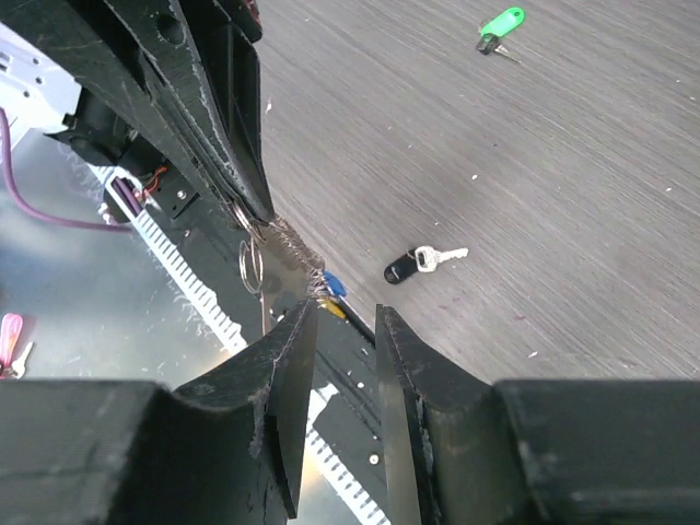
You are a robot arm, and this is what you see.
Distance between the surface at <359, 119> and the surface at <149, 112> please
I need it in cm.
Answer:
38 cm
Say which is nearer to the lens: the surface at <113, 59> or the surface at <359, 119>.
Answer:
the surface at <113, 59>
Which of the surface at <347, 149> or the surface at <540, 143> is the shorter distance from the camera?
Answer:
the surface at <540, 143>
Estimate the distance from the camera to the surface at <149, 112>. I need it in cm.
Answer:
15 cm
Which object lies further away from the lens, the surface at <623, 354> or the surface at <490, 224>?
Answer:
the surface at <490, 224>
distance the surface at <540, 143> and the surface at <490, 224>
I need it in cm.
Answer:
10 cm
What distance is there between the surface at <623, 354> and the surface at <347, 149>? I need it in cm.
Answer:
35 cm
